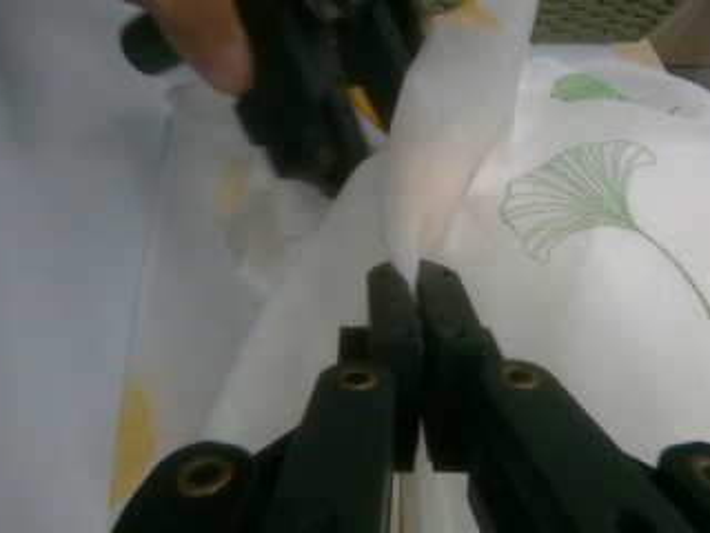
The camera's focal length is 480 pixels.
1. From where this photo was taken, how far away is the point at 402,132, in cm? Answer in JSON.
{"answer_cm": 12.9}
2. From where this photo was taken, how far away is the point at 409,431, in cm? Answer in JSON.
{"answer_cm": 7.8}
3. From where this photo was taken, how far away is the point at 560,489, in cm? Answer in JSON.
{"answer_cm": 5.0}
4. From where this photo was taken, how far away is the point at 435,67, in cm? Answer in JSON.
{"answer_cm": 14.1}
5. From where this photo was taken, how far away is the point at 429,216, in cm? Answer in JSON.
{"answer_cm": 14.4}
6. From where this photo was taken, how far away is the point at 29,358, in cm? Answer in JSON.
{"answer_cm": 19.3}
